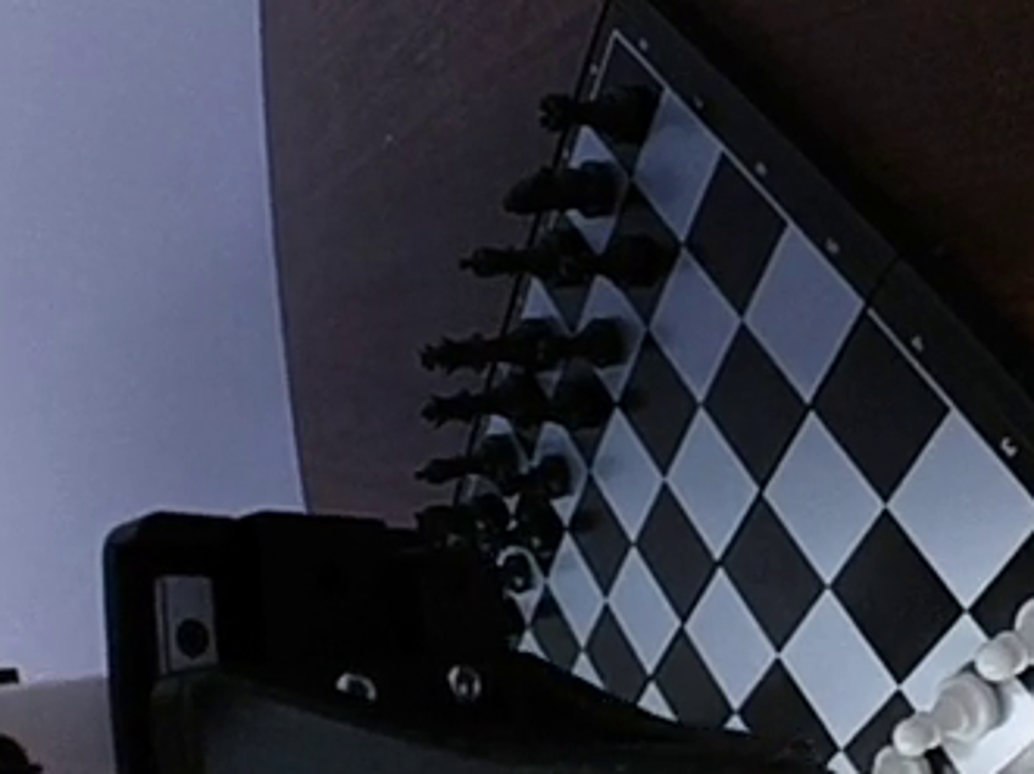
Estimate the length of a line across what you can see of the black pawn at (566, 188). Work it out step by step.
True size ~ 3.1 cm
Edge pixels: (517, 187), (620, 191)
Size in the image = sqrt((620 - 517)**2 + (191 - 187)**2) = 103 px
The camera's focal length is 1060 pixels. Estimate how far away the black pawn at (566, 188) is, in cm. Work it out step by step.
Depth = focal length * true size / size in the image = 1060 * 3.1 / 103 = 31.9 cm
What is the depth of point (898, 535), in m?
0.234
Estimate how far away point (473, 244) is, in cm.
45.0
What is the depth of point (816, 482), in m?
0.256
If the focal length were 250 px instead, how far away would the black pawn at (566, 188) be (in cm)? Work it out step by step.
Depth = focal length * true size / size in the image = 250 * 3.1 / 103 = 7.5 cm
